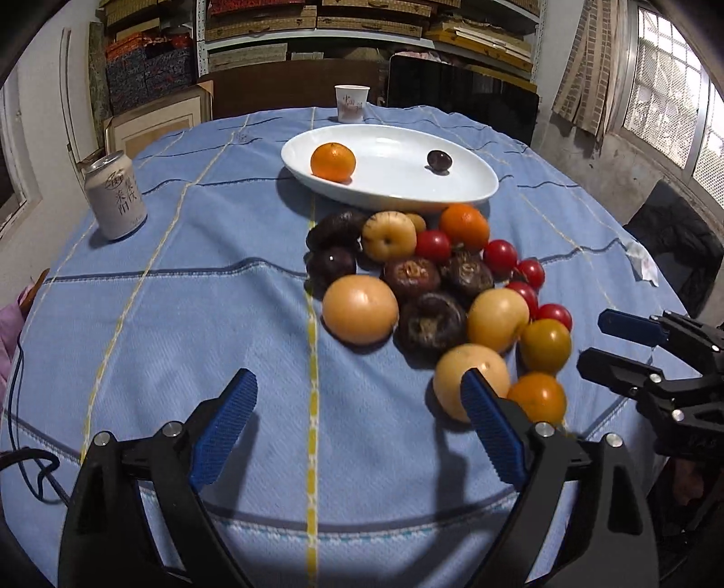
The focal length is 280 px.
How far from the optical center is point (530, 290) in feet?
0.562

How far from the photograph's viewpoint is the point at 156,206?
0.853 ft

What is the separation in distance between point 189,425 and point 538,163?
634 mm

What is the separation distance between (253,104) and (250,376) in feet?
4.612

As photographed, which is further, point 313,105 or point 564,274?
point 313,105

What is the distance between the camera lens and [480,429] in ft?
0.288

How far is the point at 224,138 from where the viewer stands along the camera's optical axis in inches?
16.68

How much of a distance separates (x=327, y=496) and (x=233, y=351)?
0.098 m

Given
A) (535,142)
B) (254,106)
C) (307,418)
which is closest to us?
(307,418)

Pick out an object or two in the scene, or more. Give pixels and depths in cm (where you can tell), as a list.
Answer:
- white oval plate (475,190)
- paper cup (351,104): 46.5 cm
- white drink can (115,196)
- pear (450,377): 12.4 cm

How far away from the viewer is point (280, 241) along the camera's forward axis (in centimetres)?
22.0

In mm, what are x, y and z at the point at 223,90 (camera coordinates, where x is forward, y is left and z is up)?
(934, 639, 990)

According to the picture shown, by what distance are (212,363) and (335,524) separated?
111mm

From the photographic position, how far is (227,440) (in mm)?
79

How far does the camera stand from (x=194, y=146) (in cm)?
40.6

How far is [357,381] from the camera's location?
14.4cm

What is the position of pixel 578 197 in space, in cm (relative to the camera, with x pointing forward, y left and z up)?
(35.8, -39.6, 18.1)

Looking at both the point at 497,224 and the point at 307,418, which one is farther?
the point at 497,224
